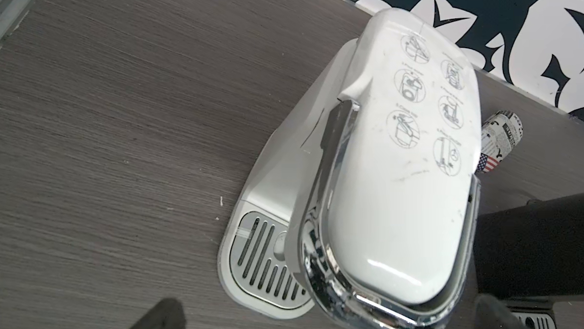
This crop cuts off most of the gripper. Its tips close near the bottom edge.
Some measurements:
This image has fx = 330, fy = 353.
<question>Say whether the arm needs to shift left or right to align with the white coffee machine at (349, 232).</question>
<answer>right</answer>
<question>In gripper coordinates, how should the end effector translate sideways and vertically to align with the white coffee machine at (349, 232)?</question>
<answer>right by 0.013 meters, down by 0.020 meters</answer>
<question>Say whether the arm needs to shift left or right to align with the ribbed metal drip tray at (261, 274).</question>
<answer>left</answer>
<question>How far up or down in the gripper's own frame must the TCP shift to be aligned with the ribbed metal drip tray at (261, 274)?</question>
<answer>down by 0.178 meters</answer>
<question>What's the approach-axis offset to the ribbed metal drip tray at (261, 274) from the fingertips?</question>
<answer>around 0.170 meters</answer>
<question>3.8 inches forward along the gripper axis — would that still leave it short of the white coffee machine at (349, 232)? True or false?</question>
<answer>false</answer>
